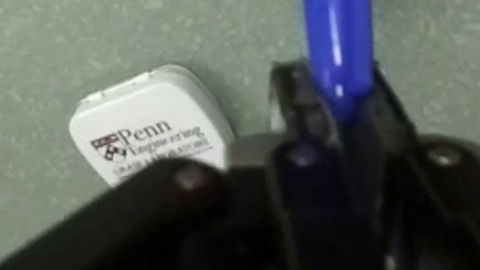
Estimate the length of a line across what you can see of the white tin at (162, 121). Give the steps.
Actual size ≈ 6.5 cm
Opposite edges: (69, 136), (222, 112)
Size in the image = sqrt((222 - 69)^2 + (136 - 112)^2) = 155 px
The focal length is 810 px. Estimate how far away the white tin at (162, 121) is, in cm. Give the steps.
Depth = focal length * actual size / size in the image = 810 * 6.5 / 155 = 34.0 cm
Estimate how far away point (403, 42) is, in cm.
29.4
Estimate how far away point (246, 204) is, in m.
0.124
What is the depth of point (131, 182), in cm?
12.0
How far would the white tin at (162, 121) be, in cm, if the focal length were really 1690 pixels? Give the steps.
Depth = focal length * actual size / size in the image = 1690 * 6.5 / 155 = 70.9 cm
